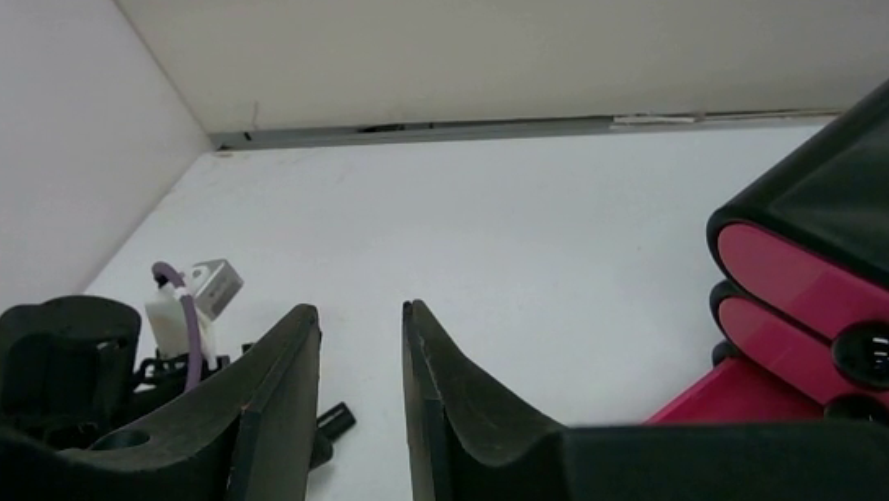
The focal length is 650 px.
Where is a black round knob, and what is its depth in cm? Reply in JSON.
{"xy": [866, 350], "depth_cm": 26.1}
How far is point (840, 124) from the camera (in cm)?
33.4
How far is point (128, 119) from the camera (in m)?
0.877
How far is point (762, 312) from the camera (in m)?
0.336
